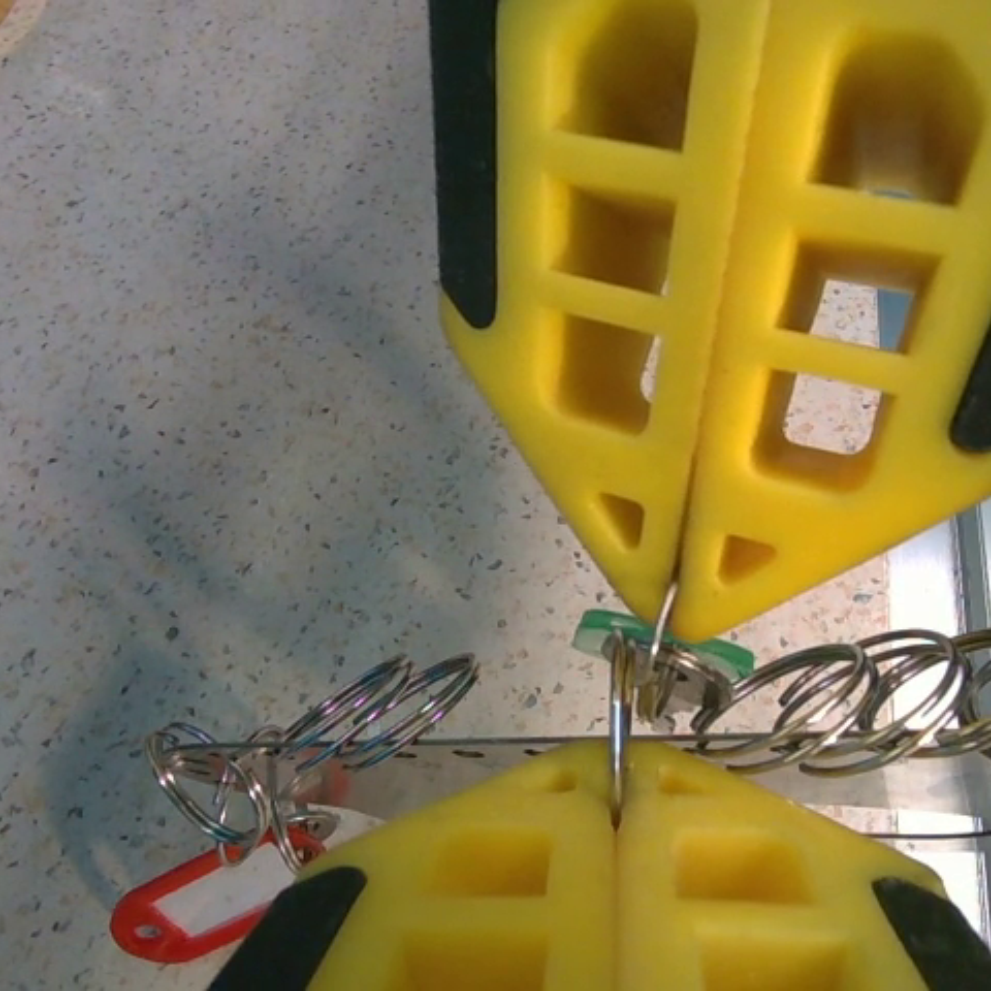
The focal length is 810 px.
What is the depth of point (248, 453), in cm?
23.8
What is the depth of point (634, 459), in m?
0.07
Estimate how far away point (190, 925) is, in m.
0.17
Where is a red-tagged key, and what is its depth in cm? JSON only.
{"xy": [201, 907], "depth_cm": 17.0}
